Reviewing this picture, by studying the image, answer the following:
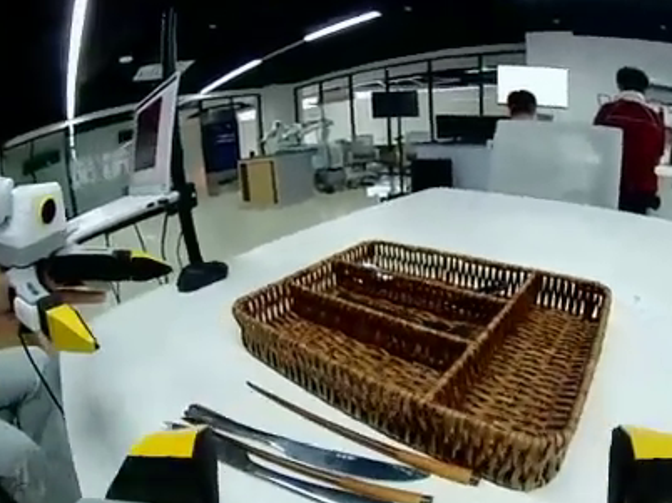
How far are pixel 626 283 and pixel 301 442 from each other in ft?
1.714

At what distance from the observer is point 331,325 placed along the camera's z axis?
39.6 cm

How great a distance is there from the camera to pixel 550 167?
96.6 centimetres

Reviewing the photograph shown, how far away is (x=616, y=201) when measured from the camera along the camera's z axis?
0.807m

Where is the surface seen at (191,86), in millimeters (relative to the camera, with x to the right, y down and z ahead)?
(-2790, -3066, 5709)

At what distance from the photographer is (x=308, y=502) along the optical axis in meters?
0.192

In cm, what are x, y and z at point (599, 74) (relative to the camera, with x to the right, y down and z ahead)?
(315.8, -241.0, 317.4)

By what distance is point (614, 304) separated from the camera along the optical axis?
367 millimetres

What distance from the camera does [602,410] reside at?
210 millimetres

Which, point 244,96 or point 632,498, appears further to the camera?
point 244,96

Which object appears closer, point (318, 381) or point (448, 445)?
point (448, 445)

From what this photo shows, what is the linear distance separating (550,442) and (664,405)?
0.166 m

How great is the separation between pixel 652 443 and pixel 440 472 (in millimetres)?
172

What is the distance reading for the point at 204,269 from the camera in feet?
2.041

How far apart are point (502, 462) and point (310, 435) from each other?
15.0 centimetres

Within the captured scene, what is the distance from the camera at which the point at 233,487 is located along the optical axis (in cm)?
20.9

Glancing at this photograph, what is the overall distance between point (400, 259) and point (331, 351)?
203 mm

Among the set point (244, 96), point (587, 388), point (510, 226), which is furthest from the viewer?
point (244, 96)

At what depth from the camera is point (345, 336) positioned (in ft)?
1.255

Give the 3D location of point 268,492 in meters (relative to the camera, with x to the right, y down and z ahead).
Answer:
(-0.055, 0.164, 0.203)

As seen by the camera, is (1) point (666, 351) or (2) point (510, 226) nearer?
(1) point (666, 351)

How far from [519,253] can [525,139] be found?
65.1cm

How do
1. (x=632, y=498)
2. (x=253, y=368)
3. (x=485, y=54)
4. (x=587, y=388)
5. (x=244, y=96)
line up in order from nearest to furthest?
(x=632, y=498)
(x=587, y=388)
(x=253, y=368)
(x=485, y=54)
(x=244, y=96)
